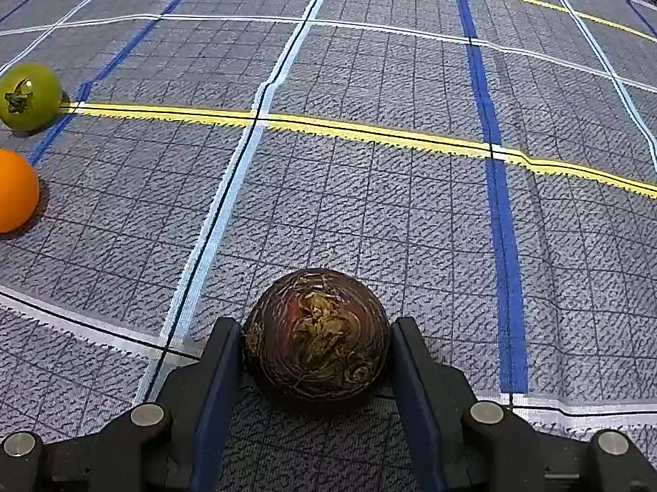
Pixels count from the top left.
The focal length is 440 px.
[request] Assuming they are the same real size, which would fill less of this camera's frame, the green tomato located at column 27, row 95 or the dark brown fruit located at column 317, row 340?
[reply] The green tomato
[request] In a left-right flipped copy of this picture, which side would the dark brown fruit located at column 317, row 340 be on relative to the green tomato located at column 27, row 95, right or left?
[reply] Left
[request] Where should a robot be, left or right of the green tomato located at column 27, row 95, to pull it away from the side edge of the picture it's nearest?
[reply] Right
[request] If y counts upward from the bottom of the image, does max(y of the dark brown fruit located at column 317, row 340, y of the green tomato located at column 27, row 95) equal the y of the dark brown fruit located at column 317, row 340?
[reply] No
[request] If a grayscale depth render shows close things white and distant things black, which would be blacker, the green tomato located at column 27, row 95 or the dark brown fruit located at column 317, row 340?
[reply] The green tomato
